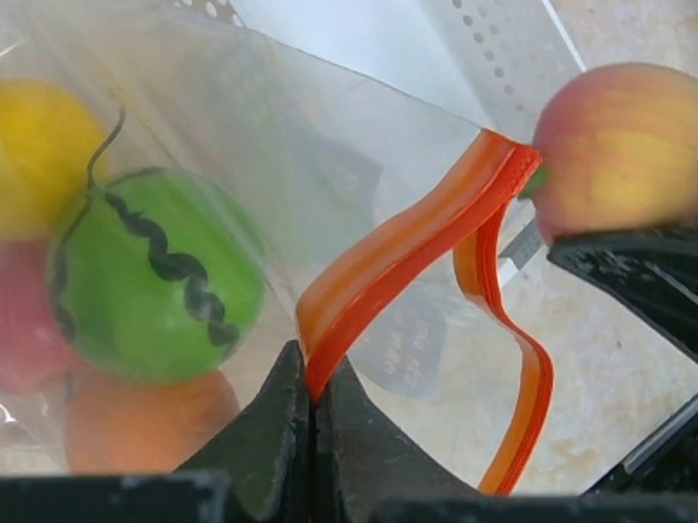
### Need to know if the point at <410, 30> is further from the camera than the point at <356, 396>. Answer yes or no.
yes

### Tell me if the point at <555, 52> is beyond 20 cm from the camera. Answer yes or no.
yes

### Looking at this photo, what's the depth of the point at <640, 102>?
roughly 24.1 cm

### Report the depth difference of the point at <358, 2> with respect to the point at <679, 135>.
roughly 23.9 cm

